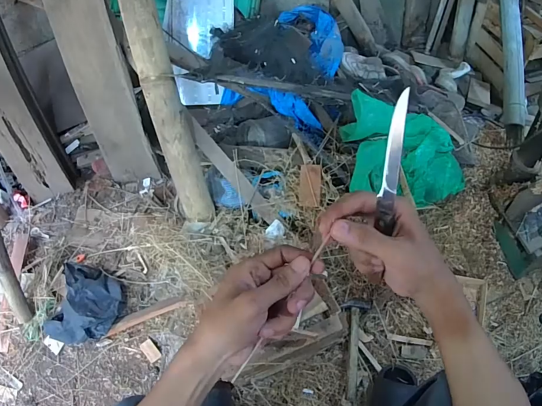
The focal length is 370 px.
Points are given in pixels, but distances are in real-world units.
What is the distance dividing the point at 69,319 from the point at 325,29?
1251mm

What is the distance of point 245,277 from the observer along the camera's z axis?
11.92 inches

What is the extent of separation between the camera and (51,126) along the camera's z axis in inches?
40.61

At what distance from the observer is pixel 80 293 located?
855 mm

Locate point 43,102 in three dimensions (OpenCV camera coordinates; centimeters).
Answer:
(-75.9, -32.1, 101.3)

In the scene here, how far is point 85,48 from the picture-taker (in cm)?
80.3

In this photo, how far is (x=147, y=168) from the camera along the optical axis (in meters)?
1.112

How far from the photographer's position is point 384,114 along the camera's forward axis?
909 millimetres

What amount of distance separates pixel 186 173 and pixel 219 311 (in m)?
0.658

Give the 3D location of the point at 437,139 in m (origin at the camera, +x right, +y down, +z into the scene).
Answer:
(0.459, -0.168, 0.923)

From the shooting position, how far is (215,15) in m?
1.067

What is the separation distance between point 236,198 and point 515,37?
1.113 meters

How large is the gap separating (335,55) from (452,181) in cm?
57.9

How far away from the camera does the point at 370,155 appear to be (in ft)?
3.043

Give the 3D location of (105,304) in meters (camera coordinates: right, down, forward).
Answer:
(-0.420, 0.268, 0.847)

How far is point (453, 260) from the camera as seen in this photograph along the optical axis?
0.869m

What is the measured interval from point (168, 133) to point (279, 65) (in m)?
0.370
